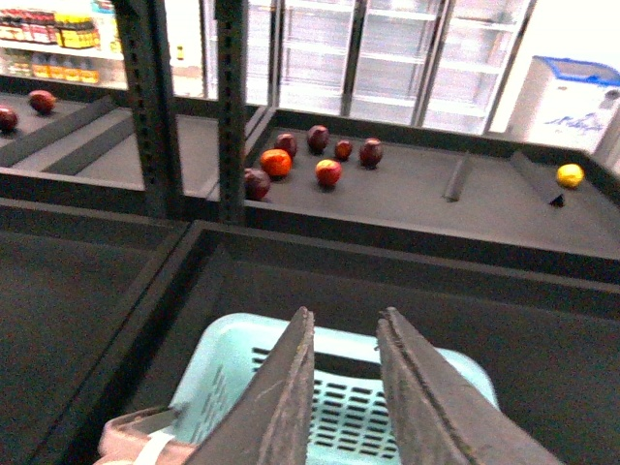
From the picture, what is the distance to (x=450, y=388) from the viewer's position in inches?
2.68

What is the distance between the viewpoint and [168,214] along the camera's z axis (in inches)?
30.93

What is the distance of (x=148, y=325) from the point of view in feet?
1.856

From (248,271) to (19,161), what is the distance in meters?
0.809

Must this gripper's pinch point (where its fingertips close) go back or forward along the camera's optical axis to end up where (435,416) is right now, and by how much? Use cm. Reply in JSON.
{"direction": "back", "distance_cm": 3.7}

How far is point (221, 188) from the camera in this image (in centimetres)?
74.1

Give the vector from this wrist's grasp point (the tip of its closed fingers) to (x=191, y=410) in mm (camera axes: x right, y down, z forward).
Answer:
(-108, 123, 220)

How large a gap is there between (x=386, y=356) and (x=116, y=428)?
0.187 meters

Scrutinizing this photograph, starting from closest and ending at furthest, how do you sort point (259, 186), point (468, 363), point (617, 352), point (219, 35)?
point (468, 363) < point (219, 35) < point (617, 352) < point (259, 186)

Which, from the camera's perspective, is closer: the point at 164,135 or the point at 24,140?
the point at 164,135

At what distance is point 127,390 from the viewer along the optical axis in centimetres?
51.1

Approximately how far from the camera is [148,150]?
2.315 feet

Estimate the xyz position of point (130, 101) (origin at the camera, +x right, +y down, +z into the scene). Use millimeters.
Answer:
(-310, -235, 663)

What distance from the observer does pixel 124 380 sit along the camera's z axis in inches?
19.93

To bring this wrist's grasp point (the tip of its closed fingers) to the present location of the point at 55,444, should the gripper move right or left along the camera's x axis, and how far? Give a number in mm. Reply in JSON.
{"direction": "left", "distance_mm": 276}

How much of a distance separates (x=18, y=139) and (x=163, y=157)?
669 mm

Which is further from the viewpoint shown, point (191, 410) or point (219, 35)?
point (219, 35)

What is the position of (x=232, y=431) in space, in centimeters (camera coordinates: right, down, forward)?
(-1.2, 3.0, 6.0)

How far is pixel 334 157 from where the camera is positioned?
135.5 centimetres

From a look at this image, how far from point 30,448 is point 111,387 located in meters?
0.095

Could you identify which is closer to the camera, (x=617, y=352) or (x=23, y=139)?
(x=617, y=352)

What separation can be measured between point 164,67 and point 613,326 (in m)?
0.942

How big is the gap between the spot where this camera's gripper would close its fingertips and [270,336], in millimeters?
310

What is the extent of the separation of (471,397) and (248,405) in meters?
0.038

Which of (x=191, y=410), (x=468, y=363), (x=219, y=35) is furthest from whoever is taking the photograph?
(x=219, y=35)

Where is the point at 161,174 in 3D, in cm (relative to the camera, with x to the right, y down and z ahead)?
(-28.0, -11.8, 72.9)

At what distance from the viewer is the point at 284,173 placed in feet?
3.874
